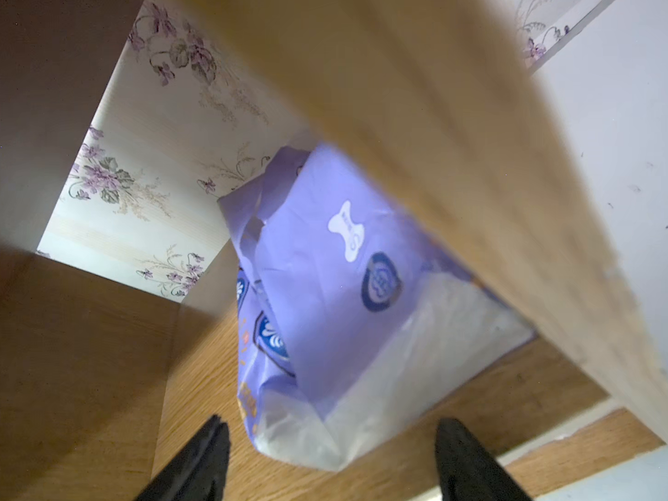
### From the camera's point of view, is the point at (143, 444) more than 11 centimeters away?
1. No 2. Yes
2.

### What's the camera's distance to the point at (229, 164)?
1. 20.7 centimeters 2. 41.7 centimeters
2.

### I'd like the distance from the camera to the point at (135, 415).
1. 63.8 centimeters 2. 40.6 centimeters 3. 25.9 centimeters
3.

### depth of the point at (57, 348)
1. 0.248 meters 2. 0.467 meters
1.

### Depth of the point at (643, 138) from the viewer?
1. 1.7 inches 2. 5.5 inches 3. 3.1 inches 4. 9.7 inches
4.

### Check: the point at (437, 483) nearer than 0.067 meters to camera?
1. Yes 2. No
2.

